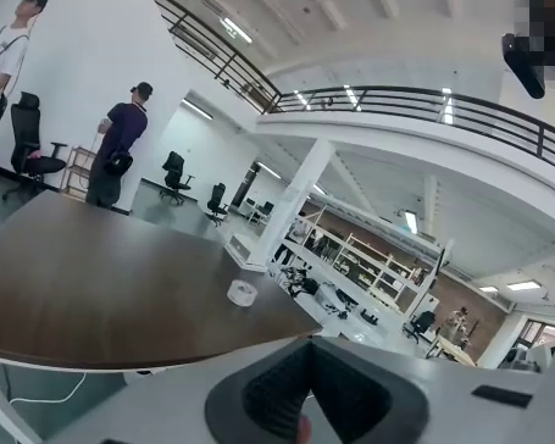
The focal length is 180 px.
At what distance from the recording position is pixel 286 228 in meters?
2.845

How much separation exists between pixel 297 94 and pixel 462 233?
4.948 meters

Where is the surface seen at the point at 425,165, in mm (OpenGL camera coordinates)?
(1609, 692, -1648)

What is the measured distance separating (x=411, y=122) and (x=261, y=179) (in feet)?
17.229

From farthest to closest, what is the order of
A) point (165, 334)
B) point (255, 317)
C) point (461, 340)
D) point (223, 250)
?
point (461, 340)
point (223, 250)
point (255, 317)
point (165, 334)

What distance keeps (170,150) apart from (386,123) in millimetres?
4907

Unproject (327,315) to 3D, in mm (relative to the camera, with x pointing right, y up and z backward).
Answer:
(548, -1050, -1842)

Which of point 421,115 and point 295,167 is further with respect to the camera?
point 295,167

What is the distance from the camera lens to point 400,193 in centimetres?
339.9

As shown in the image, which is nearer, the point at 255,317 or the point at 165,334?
the point at 165,334

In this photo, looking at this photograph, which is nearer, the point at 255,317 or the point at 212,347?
the point at 212,347

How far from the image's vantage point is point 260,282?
0.955 m

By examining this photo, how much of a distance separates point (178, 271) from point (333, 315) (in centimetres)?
179.4

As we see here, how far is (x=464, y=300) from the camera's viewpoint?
3759mm

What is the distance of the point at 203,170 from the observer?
5.260m

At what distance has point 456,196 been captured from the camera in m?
2.069

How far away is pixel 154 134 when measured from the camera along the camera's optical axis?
2239 mm

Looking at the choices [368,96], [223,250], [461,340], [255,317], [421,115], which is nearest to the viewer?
[255,317]

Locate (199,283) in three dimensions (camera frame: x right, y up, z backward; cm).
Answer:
(-30.5, -22.9, -66.6)

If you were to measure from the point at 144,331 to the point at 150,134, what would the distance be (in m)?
2.732

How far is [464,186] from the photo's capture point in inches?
55.21

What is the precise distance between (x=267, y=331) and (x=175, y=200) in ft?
16.096

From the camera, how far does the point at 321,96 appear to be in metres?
3.496
